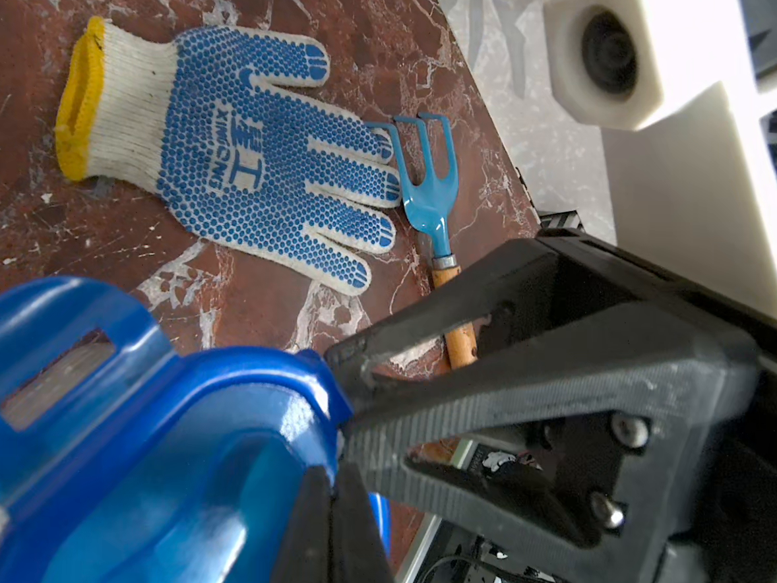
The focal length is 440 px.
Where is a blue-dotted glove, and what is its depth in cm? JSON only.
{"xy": [265, 167], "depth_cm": 26.2}
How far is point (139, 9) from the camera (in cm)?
23.7
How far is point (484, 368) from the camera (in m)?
0.10
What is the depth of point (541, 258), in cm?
13.8
